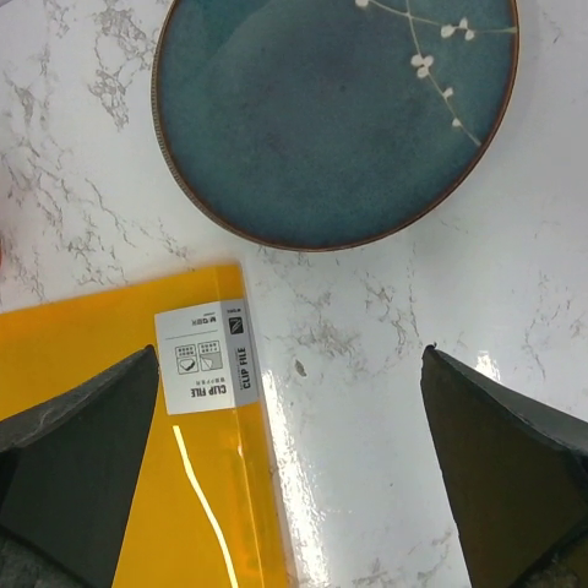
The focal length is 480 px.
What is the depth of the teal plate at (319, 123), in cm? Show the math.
Actual size ≈ 20.4 cm
Edges: (156, 124), (497, 124)
Size in the image = 497 - 156 = 341 px
Distance from the camera = focal length * actual size / size in the image = 480 * 20.4 / 341 = 28.7 cm
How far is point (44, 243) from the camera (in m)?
0.380
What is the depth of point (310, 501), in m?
0.321
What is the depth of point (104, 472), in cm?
10.8
